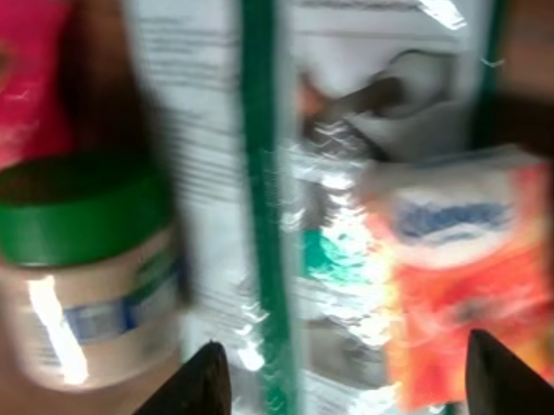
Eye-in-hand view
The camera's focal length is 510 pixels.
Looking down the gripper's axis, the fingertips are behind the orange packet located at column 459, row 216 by 2 in.
